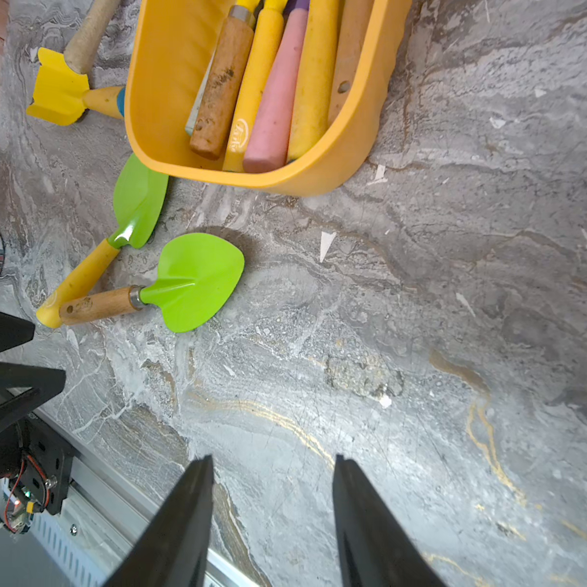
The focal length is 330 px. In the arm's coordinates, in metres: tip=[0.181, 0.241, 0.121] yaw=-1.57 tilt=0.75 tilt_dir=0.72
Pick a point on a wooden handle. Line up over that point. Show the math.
Wooden handle: at (80, 52)
Spot straight below the gripper: (379, 396)
Gap right in the picture ≈ -0.254 m
Gap up in the picture ≈ 0.269 m
Picture right, in the arm's axes = (cos(yaw), sin(yaw)) = (cos(-1.57), sin(-1.57)) = (0.001, -1.000)
Picture up, in the arm's axes = (-sin(yaw), cos(yaw)) = (1.000, 0.001)
Move = gap right × picture right + gap up × picture up = -0.254 × (0.001, -1.000) + 0.269 × (1.000, 0.001) = (0.269, 0.254) m
Goal = tip + move = (0.181, 0.241) + (0.269, 0.254) = (0.450, 0.495) m
Distance to move = √(0.269² + 0.254²) = 0.370 m
Lined up already (within 0.02 m)? 0.370 ≥ 0.02, so no
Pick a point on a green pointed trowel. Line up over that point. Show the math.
Green pointed trowel: at (201, 263)
Spot straight below the gripper: (379, 396)
Gap right in the picture ≈ -0.132 m
Gap up in the picture ≈ 0.081 m
Picture right, in the arm's axes = (cos(yaw), sin(yaw)) = (cos(-1.57), sin(-1.57)) = (0.001, -1.000)
Picture up, in the arm's axes = (-sin(yaw), cos(yaw)) = (1.000, 0.001)
Move = gap right × picture right + gap up × picture up = -0.132 × (0.001, -1.000) + 0.081 × (1.000, 0.001) = (0.081, 0.132) m
Goal = tip + move = (0.181, 0.241) + (0.081, 0.132) = (0.262, 0.373) m
Distance to move = √(0.081² + 0.132²) = 0.155 m
Lined up already (within 0.02 m)? 0.155 ≥ 0.02, so no
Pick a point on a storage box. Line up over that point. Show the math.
Storage box: at (178, 25)
Spot straight below the gripper: (379, 396)
Gap right in the picture ≈ -0.120 m
Gap up in the picture ≈ 0.231 m
Picture right, in the arm's axes = (cos(yaw), sin(yaw)) = (cos(-1.57), sin(-1.57)) = (0.001, -1.000)
Picture up, in the arm's axes = (-sin(yaw), cos(yaw)) = (1.000, 0.001)
Move = gap right × picture right + gap up × picture up = -0.120 × (0.001, -1.000) + 0.231 × (1.000, 0.001) = (0.231, 0.120) m
Goal = tip + move = (0.181, 0.241) + (0.231, 0.120) = (0.412, 0.361) m
Distance to move = √(0.231² + 0.120²) = 0.260 m
Lined up already (within 0.02 m)? 0.260 ≥ 0.02, so no
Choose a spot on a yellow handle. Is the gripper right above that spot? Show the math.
Yellow handle: at (80, 280)
Spot straight below the gripper: (379, 396)
Gap right in the picture ≈ -0.269 m
Gap up in the picture ≈ 0.074 m
Picture right, in the arm's axes = (cos(yaw), sin(yaw)) = (cos(-1.57), sin(-1.57)) = (0.001, -1.000)
Picture up, in the arm's axes = (-sin(yaw), cos(yaw)) = (1.000, 0.001)
Move = gap right × picture right + gap up × picture up = -0.269 × (0.001, -1.000) + 0.074 × (1.000, 0.001) = (0.074, 0.269) m
Goal = tip + move = (0.181, 0.241) + (0.074, 0.269) = (0.255, 0.510) m
Distance to move = √(0.074² + 0.269²) = 0.279 m
Lined up (within 0.02 m)? 0.279 ≥ 0.02, so no
